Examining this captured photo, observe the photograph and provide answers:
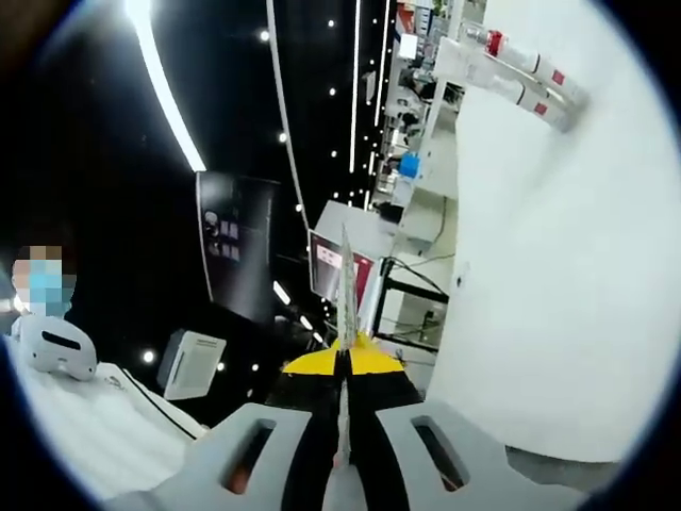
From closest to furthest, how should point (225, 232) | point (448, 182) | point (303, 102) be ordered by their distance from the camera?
point (225, 232) → point (448, 182) → point (303, 102)

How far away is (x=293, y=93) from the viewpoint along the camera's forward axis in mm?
2769

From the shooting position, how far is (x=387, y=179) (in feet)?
16.799

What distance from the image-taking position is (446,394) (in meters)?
0.315

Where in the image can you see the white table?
(543, 266)

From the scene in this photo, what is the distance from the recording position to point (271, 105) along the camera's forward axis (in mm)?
2499

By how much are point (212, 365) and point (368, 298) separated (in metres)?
2.899

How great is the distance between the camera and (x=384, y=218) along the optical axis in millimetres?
3913

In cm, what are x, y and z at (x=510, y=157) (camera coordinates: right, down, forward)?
(34.6, -19.6, 33.9)

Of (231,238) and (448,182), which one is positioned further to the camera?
(448,182)

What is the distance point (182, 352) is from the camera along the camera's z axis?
1.851m

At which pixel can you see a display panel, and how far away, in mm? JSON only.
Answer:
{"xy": [234, 256], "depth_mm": 754}

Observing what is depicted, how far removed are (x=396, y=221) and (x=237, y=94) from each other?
314.0 centimetres

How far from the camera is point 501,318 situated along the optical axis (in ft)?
0.845

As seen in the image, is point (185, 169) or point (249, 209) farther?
point (185, 169)

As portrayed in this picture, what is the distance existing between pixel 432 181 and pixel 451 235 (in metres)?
0.819

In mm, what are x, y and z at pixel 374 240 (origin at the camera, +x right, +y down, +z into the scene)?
(666, -248, 4727)

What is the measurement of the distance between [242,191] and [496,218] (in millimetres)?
688

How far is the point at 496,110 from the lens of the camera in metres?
0.424
